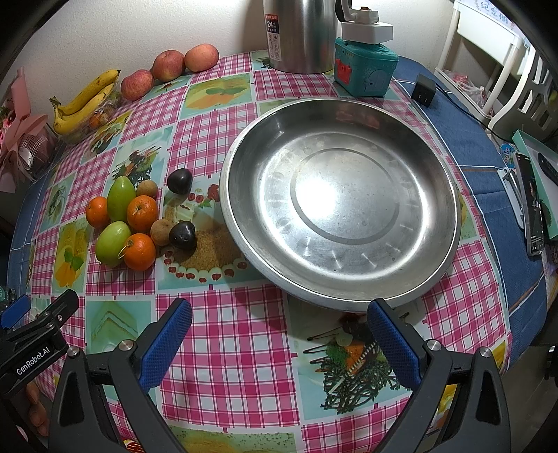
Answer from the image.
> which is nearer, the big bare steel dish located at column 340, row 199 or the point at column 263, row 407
the point at column 263, row 407
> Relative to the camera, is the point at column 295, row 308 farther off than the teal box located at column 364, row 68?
no
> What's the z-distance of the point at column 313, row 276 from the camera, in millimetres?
172 mm
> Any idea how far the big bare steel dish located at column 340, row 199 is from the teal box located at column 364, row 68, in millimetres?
206 mm
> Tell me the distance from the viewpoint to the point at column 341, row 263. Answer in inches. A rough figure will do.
7 in
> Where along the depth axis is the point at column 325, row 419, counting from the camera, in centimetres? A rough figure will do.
12 cm
